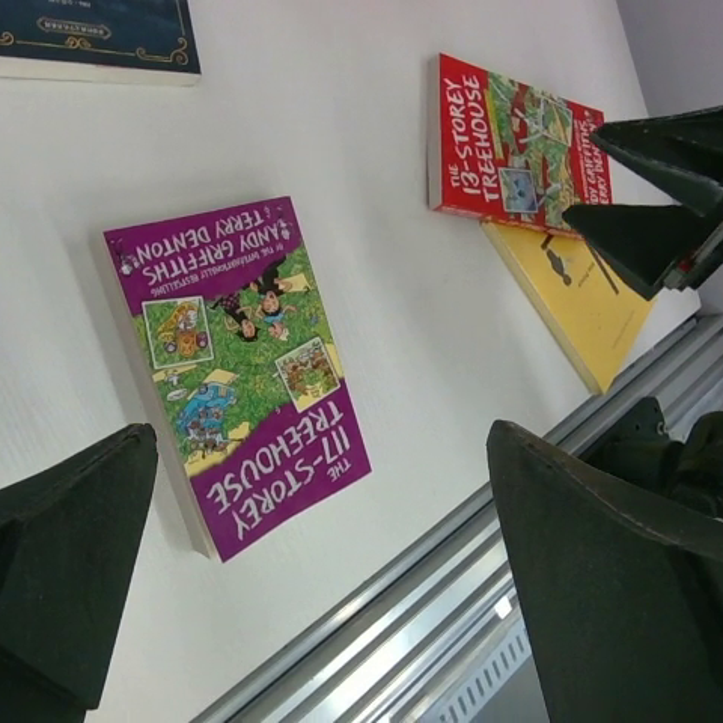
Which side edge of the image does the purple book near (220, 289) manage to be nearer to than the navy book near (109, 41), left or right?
right
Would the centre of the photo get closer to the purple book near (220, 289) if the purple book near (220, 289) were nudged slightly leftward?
no
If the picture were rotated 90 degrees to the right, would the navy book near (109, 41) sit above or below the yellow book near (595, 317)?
above
